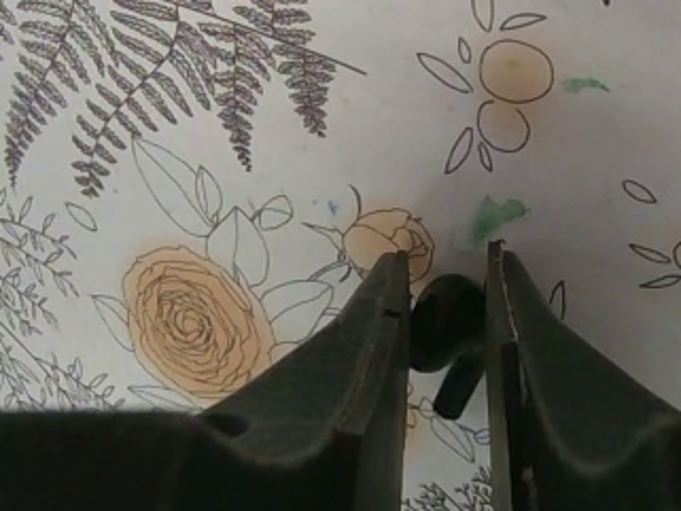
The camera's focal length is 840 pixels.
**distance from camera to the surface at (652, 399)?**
Close to 0.082m.

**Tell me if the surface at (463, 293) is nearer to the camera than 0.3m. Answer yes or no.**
yes

